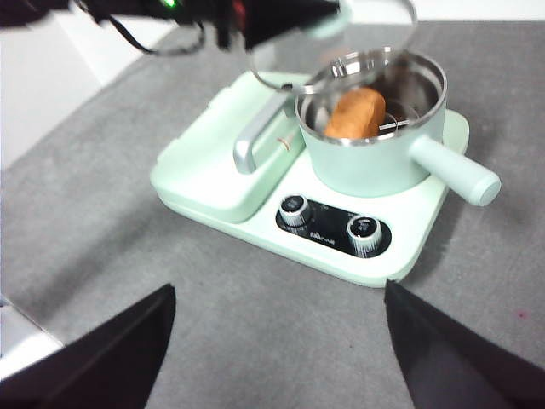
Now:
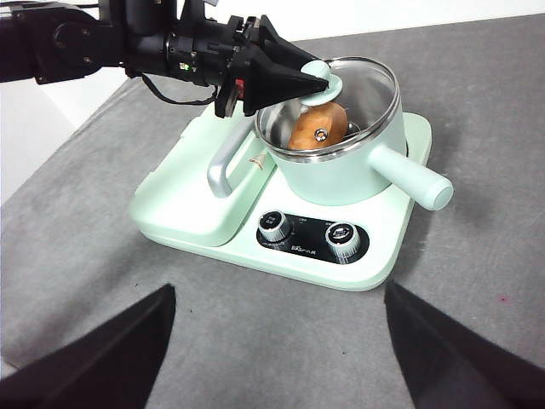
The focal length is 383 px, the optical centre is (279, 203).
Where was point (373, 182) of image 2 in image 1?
[406, 177]
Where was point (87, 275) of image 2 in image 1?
[101, 234]
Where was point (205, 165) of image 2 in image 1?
[232, 139]
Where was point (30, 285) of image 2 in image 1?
[44, 236]
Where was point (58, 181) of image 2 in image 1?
[80, 136]
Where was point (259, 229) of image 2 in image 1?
[279, 211]
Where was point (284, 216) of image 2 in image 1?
[307, 201]
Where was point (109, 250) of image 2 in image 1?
[125, 213]
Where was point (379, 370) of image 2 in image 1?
[384, 368]
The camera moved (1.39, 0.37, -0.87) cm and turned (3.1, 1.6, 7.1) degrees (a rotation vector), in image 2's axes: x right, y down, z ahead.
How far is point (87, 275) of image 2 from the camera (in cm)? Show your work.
Same point in image 1: (101, 234)
Lens distortion: small
With the camera's turn undone = (101, 234) rotated by (-3.1, -1.6, -7.1) degrees = (93, 278)
Shift in x = 93 - 87 = 6 px, too small to triangulate
Estimated depth: about 58.5 cm
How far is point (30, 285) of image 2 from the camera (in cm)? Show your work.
Same point in image 1: (44, 236)
Lens distortion: small
With the camera's turn undone = (44, 236) rotated by (-3.1, -1.6, -7.1) degrees = (34, 288)
Shift in x = 34 - 30 = 4 px, too small to triangulate
Estimated depth: about 61.5 cm
